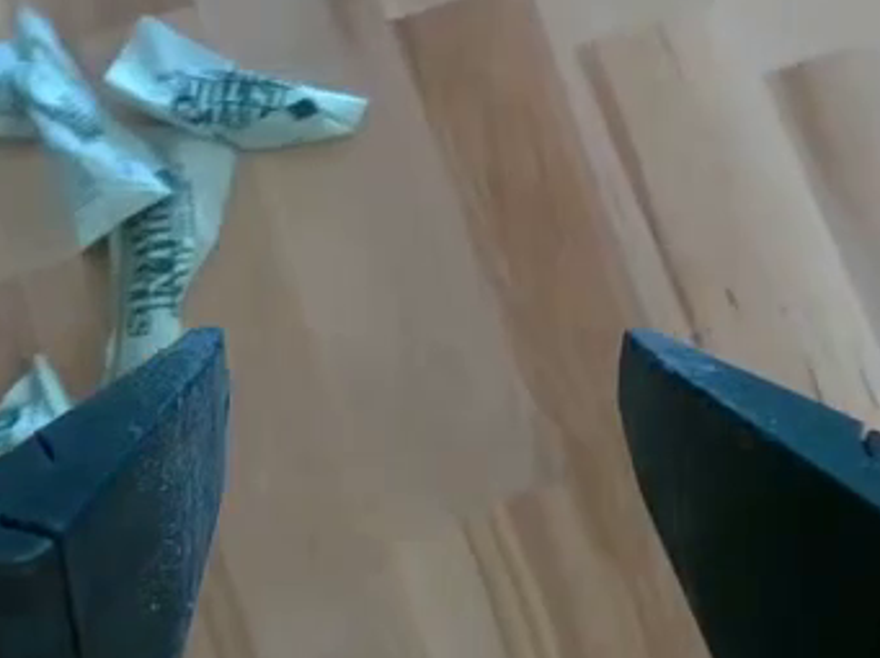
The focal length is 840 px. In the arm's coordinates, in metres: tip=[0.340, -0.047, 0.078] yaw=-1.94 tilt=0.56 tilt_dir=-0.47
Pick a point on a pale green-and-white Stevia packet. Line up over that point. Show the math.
Pale green-and-white Stevia packet: pixel (24, 99)
Where the gripper would land: (375, 372)
Gap right in the image ≈ -0.082 m
Gap up in the image ≈ 0.059 m
Image right, in the arm's axes = (cos(yaw), sin(yaw)) = (cos(-1.94), sin(-1.94)) = (-0.361, -0.933)
Image up, in the arm's axes = (-sin(yaw), cos(yaw)) = (0.933, -0.361)
Move = gap right · image right + gap up · image up = -0.082 · (-0.361, -0.933) + 0.059 · (0.933, -0.361) = (0.085, 0.055) m
Target = tip + move = (0.340, -0.047) + (0.085, 0.055) = (0.425, 0.008) m
Length of the move = √(0.085² + 0.055²) = 0.101 m
Lined up before the move (within 0.02 m)? 0.101 ≥ 0.02, so no
